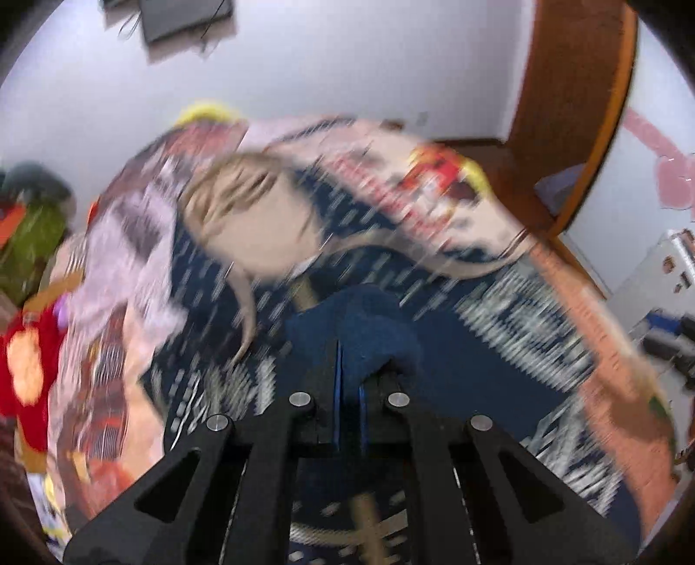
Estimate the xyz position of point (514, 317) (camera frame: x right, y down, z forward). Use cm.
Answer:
(15.3, 3.4, 21.2)

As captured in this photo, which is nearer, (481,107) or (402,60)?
(402,60)

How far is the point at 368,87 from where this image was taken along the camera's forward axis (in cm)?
116.8

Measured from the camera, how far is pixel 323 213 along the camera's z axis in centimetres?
27.9

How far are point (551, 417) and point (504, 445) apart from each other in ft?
0.609

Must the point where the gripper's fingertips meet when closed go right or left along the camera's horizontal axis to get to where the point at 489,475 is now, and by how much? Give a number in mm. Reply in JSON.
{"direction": "right", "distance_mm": 33}

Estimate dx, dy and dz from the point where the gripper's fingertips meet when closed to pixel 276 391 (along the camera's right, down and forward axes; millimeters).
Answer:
(-65, 67, 91)

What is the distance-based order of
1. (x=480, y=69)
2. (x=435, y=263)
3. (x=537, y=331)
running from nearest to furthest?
(x=537, y=331)
(x=435, y=263)
(x=480, y=69)

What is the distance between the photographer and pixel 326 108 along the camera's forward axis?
47.00 inches

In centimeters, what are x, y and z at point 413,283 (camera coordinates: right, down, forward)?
(6.5, 0.4, 26.1)

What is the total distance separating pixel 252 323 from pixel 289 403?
0.553 ft

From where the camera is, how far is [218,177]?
349 mm

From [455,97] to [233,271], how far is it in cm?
184.0

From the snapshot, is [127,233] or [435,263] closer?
[435,263]

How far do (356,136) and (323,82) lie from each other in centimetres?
94.2

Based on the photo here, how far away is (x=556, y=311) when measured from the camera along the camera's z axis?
19.5cm

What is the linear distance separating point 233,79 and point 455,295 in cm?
128.4

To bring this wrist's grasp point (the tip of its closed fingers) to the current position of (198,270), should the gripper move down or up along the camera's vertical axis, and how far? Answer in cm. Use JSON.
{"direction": "up", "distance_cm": 4.4}

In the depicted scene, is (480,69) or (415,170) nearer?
(415,170)

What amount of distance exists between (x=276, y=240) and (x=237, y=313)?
89 millimetres

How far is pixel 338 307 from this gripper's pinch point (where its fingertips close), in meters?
0.023

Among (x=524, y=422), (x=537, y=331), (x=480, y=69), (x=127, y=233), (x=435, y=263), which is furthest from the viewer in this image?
(x=480, y=69)

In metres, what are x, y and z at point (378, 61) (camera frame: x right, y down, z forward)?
(0.157, -1.147, 1.053)

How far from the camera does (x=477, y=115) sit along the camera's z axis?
152.8 cm

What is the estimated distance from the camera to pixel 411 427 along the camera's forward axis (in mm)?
63

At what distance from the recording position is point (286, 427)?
0.210 ft

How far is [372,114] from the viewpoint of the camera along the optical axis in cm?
131.6
